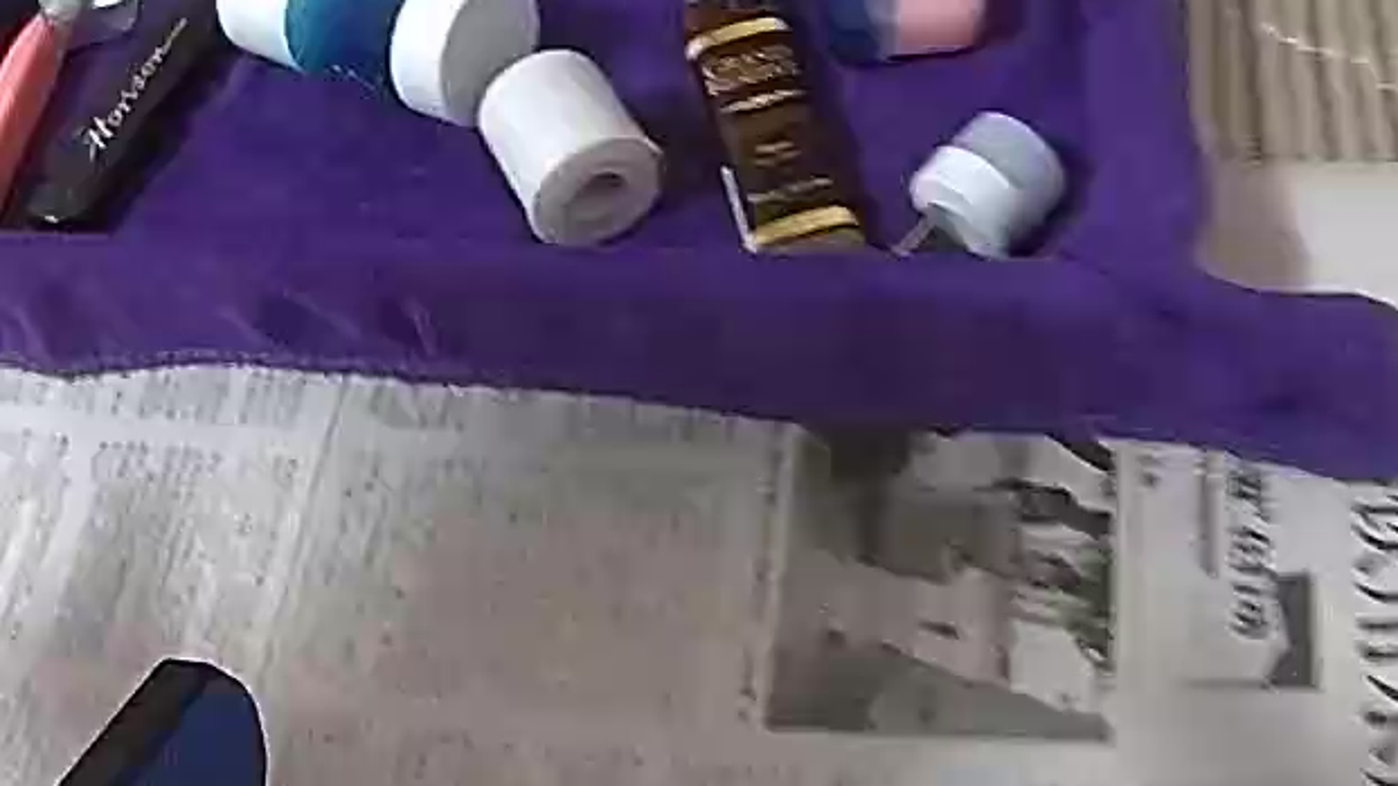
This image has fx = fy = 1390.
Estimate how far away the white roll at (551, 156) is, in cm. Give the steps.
True span ≈ 2.8 cm
Edges: (507, 180), (628, 115)
Span in the image = √((628 - 507)² + (180 - 115)²) = 137 px
Distance from the camera = focal length × true span / span in the image = 1390 × 2.8 / 137 = 28.4 cm
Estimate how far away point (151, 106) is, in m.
0.314
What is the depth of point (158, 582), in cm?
25.8
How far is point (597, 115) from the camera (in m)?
0.272
